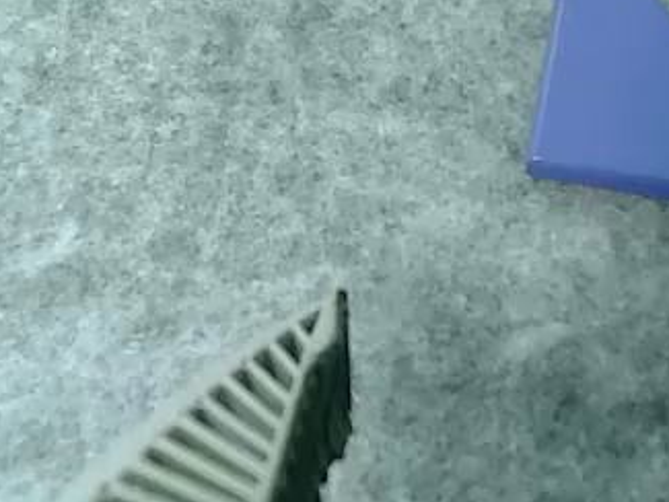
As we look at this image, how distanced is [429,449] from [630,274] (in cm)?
4.4

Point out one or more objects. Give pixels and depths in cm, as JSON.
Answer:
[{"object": "purple triangle", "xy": [645, 95], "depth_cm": 14.5}]

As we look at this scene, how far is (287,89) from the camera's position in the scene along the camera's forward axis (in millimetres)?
165

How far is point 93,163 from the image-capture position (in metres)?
0.17

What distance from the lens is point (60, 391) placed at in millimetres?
169

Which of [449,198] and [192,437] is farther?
[449,198]

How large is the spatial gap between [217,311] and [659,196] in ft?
0.25

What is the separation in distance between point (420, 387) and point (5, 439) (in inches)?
2.85

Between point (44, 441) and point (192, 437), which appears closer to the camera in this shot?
point (192, 437)

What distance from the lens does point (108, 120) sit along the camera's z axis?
170 millimetres

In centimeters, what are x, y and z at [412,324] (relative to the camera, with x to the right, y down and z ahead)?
(1.3, 1.2, 15.6)

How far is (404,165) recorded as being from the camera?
0.16 meters

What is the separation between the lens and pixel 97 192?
0.17 meters

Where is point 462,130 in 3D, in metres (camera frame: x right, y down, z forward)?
(0.022, -0.021, 0.158)

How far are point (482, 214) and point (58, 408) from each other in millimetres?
80

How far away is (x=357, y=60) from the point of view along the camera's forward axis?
163 millimetres

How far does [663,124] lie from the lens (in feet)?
0.47
